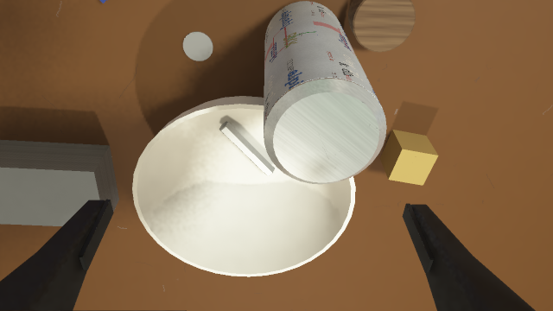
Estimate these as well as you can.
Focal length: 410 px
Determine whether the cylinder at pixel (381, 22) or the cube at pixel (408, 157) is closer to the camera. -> the cylinder
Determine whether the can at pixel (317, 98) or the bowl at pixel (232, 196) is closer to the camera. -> the can
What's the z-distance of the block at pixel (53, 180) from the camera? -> approx. 30.6 cm
